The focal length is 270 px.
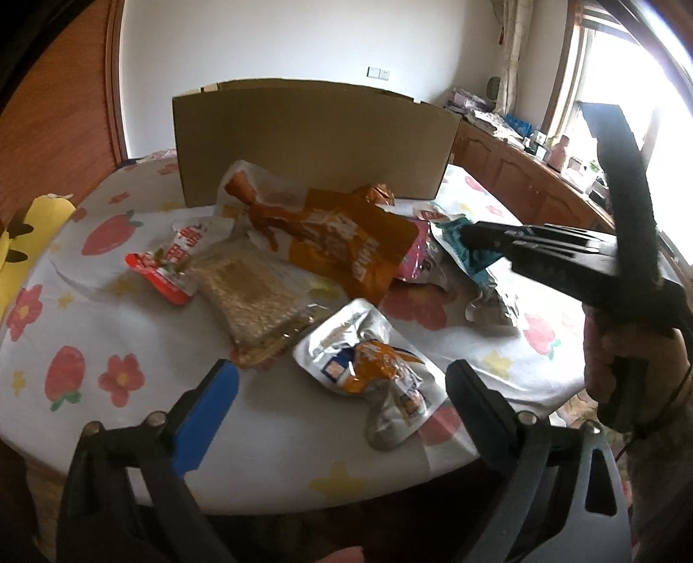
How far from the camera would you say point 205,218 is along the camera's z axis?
20.5 centimetres

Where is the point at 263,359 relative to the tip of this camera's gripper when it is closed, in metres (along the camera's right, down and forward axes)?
(-0.043, 0.003, 0.001)

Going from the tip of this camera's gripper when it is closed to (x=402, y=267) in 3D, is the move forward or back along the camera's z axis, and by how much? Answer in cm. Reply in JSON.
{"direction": "forward", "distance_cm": 5.0}

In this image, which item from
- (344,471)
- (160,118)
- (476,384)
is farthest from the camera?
(160,118)

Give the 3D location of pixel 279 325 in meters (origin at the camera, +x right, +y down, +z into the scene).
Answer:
(-0.035, 0.021, 0.141)

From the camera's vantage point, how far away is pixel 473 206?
0.348 m

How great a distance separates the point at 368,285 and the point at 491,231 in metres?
0.100

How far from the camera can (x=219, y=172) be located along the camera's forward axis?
0.744 ft

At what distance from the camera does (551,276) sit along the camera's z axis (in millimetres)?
107

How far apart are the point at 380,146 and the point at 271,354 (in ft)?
0.764

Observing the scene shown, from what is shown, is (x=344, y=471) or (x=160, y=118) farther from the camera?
(x=160, y=118)

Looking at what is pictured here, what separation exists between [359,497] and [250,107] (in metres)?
0.291

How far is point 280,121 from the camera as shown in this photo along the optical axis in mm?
206

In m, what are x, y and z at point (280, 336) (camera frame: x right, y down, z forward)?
(-0.036, 0.027, 0.142)

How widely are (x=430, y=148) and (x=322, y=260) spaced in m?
0.201

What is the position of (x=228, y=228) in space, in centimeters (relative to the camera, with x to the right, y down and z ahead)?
(-9.6, -4.9, 20.2)

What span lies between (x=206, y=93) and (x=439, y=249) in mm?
257

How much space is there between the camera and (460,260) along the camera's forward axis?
0.204m

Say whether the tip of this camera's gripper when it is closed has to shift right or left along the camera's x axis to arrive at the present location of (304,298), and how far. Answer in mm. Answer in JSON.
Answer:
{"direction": "left", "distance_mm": 24}

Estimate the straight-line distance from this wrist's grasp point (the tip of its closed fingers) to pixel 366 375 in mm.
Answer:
16

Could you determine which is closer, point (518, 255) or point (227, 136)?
point (518, 255)

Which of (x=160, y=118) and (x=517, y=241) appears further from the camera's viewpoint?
(x=160, y=118)

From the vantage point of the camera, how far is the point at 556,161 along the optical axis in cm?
107.2

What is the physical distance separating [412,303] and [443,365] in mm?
53

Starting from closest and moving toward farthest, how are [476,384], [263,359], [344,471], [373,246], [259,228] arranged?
[476,384], [344,471], [263,359], [373,246], [259,228]

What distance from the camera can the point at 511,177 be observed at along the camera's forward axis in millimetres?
1263

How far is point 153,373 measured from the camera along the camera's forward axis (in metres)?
0.121
